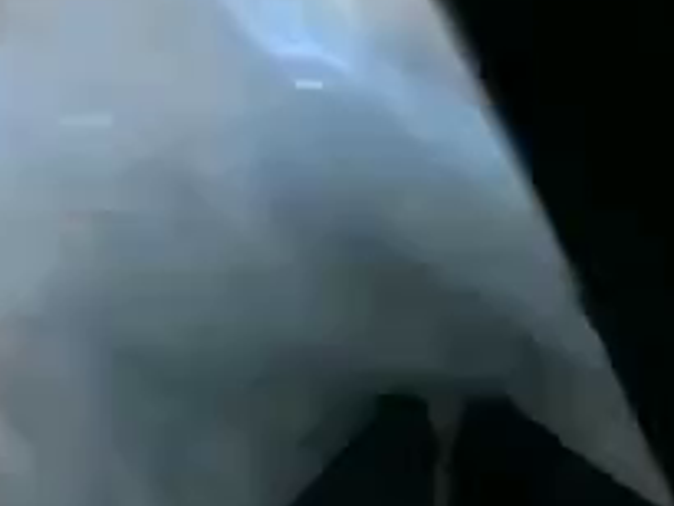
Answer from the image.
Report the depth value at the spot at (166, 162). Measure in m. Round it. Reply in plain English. The spot at (166, 162) has a depth from the camera of 0.14 metres.
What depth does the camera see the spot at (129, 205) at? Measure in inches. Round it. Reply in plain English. The spot at (129, 205) is at a depth of 5 inches.
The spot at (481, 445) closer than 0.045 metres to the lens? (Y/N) N.
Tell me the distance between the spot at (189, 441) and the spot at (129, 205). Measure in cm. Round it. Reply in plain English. Between the spot at (189, 441) and the spot at (129, 205), the distance is 3 centimetres.
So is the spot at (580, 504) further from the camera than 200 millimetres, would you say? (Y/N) N.
